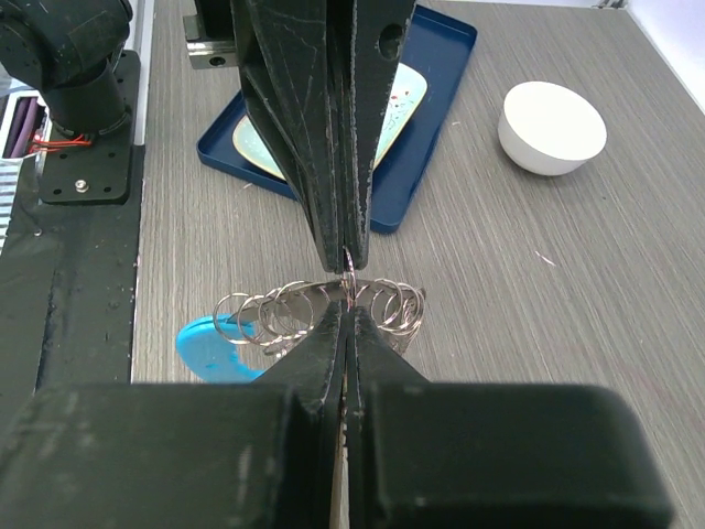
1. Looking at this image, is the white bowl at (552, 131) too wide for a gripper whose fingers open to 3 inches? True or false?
True.
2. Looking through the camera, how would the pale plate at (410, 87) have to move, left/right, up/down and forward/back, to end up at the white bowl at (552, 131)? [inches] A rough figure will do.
right 6, down 2 and back 0
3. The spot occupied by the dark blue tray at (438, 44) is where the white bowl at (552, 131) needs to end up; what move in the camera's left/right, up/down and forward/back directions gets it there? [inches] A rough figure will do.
left 4, up 5 and forward 3
